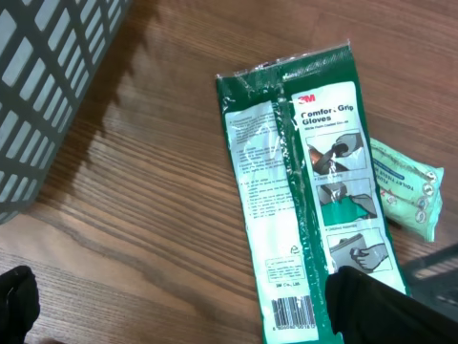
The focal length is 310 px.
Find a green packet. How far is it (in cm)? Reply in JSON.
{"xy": [301, 247], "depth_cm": 30.6}
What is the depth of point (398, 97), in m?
0.35
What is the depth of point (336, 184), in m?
0.30
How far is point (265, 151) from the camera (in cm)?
32.5
